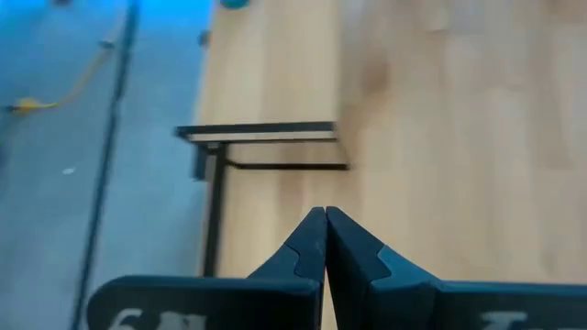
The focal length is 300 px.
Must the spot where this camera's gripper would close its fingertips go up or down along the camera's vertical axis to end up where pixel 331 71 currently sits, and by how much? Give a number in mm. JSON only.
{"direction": "up", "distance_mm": 141}

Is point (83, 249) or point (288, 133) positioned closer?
point (288, 133)

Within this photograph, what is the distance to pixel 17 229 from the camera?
5.840 feet

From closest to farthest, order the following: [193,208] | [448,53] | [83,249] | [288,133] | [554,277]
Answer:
[288,133] → [554,277] → [448,53] → [193,208] → [83,249]

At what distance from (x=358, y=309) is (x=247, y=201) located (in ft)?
1.526

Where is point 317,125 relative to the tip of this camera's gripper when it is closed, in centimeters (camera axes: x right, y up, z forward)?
(1.4, 6.6, 21.5)

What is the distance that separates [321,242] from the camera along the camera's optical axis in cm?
7.5

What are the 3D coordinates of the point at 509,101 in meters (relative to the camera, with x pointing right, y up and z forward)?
(0.322, 0.101, 0.443)

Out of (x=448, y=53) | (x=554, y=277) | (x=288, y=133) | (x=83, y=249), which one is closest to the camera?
(x=288, y=133)

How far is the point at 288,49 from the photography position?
39.7 cm

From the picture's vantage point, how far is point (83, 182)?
1734mm

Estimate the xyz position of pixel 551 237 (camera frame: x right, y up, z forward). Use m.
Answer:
(0.340, -0.092, 0.390)

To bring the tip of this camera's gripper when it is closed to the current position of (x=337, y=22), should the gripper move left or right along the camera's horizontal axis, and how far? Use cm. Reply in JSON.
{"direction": "right", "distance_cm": 4.4}

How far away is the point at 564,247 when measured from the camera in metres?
0.384

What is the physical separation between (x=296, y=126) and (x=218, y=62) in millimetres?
176

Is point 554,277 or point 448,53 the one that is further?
point 448,53

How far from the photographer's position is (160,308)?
3.6 centimetres

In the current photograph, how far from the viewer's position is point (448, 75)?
0.477 metres

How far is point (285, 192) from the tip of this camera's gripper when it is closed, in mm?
397

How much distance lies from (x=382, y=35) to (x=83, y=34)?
2.376 metres

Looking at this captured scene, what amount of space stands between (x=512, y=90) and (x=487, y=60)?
0.061 m

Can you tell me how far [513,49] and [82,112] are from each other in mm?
2231

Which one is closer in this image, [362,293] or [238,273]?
[362,293]

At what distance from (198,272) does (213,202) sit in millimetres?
120

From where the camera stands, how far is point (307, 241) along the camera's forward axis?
75 millimetres

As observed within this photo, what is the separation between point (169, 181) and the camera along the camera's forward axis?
1.578 metres

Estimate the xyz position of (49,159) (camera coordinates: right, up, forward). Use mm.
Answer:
(-1561, 59, 1857)
